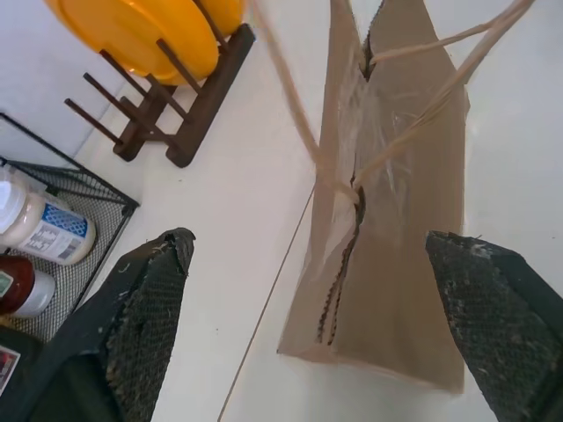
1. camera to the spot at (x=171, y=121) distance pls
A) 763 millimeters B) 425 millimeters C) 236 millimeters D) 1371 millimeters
B) 425 millimeters
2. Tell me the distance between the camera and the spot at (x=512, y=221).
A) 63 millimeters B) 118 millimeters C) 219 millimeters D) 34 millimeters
C) 219 millimeters
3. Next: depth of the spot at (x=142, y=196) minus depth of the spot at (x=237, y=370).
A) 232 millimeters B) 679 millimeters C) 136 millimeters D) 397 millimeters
C) 136 millimeters
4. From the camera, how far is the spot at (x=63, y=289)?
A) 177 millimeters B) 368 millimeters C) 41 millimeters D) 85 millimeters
B) 368 millimeters
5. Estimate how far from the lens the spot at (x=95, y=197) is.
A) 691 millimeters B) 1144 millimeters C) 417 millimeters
C) 417 millimeters
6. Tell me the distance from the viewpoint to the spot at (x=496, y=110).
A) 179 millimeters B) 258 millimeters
B) 258 millimeters
